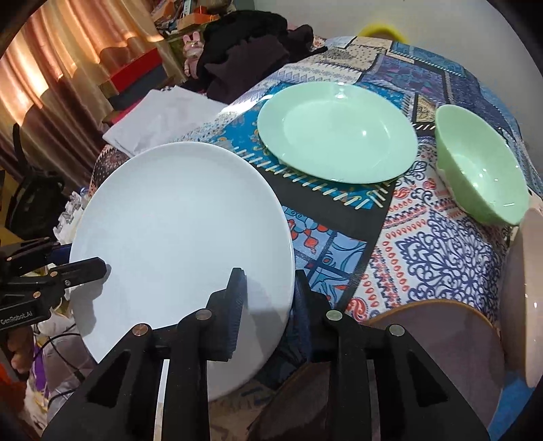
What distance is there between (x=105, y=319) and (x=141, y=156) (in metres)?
0.139

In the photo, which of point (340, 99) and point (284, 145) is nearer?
point (284, 145)

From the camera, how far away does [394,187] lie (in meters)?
0.158

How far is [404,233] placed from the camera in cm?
12.9

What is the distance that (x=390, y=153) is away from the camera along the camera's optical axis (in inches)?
6.82

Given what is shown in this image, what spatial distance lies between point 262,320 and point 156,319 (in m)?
0.078

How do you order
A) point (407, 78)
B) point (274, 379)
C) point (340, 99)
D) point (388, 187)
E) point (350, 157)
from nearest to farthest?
point (274, 379), point (388, 187), point (350, 157), point (340, 99), point (407, 78)

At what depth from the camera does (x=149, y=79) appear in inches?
24.62

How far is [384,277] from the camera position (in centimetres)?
11.7

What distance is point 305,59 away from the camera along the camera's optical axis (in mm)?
426

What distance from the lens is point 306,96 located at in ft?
0.767

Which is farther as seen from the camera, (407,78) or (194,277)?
(407,78)

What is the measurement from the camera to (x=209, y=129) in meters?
0.303

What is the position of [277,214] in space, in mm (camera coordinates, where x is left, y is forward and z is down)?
(-7, 125, -6)

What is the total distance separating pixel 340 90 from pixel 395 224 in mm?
202

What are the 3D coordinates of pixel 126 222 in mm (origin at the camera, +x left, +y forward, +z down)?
(118, 149, -3)

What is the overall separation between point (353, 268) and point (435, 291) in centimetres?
6.4

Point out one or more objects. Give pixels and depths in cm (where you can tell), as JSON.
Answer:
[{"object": "pinkish plate", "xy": [526, 292]}, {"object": "green plate", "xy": [336, 132], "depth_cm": 20.3}, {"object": "brown-rimmed dish", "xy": [438, 332]}, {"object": "green bowl", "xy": [482, 166]}]
